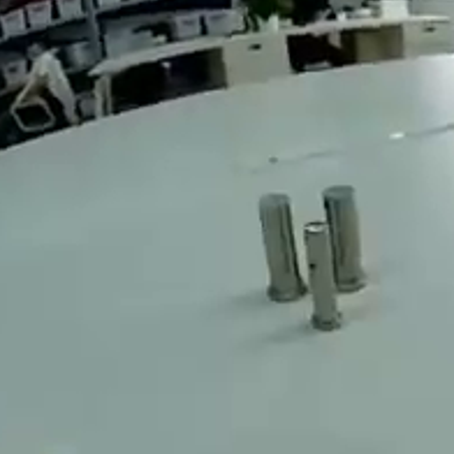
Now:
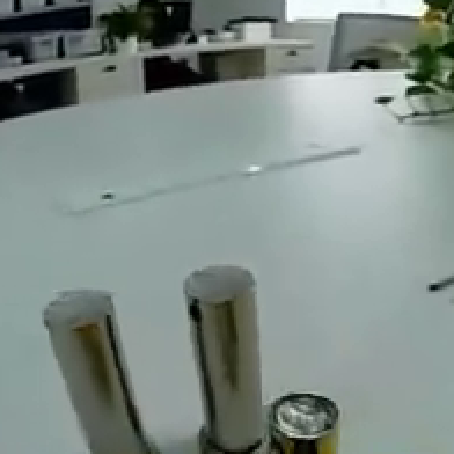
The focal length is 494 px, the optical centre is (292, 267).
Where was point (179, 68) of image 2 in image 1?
[321, 44]
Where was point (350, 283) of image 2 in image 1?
[429, 213]
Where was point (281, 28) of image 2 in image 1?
[417, 4]
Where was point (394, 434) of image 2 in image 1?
[433, 284]
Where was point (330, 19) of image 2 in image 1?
out of view
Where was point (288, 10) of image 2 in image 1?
out of view
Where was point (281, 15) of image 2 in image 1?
out of view
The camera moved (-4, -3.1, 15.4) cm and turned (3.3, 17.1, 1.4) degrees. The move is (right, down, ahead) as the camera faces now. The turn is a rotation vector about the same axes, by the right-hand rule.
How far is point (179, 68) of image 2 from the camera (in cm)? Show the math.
Same point in image 1: (321, 44)
Lens distortion: too large to triangulate
Estimated depth: about 348.5 cm
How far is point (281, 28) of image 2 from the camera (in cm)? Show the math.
Same point in image 1: (417, 4)
Lens distortion: too large to triangulate
Estimated depth: about 410.6 cm
